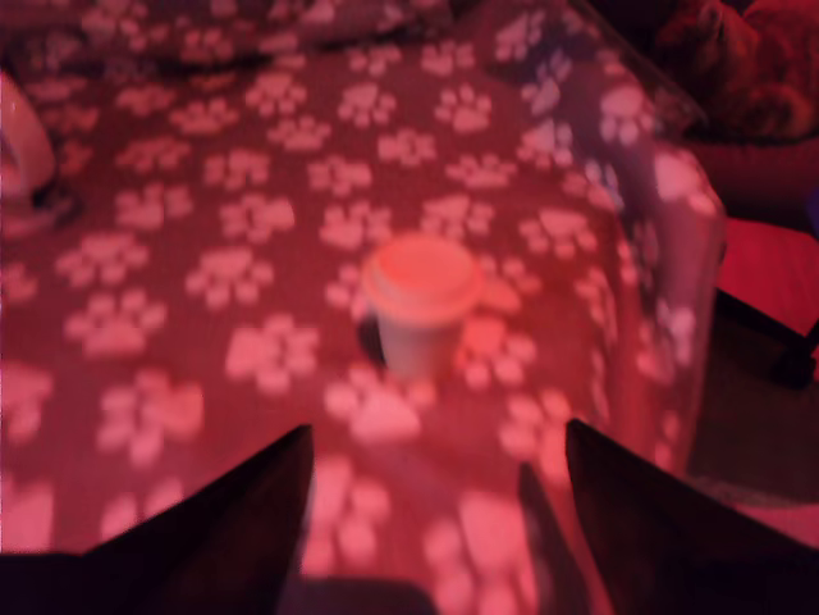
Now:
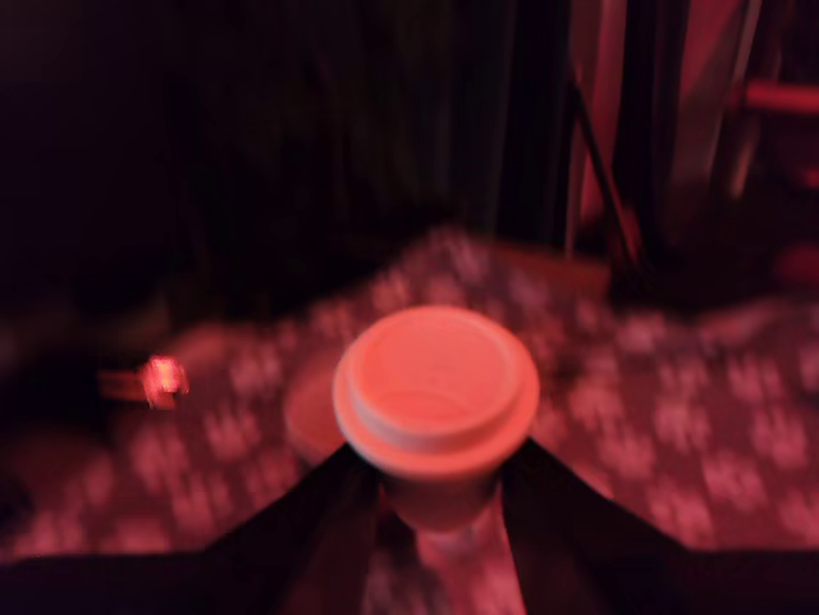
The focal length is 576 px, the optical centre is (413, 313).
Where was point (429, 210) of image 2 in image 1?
out of view
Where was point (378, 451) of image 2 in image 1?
moved
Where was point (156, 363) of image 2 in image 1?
out of view
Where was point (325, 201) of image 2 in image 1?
out of view
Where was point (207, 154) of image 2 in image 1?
out of view
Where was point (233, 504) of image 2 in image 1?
out of view
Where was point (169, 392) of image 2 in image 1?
out of view
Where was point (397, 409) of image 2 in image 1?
moved
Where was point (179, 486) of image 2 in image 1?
out of view
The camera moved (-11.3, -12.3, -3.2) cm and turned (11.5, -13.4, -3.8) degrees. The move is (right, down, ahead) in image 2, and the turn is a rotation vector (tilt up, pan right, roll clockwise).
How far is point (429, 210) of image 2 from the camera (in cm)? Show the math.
Match in image 1: out of view, so can't triangulate
Depth ≈ 56.6 cm
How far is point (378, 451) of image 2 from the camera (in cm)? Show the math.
Match in image 1: it moved, so can't triangulate
Depth ≈ 9.4 cm
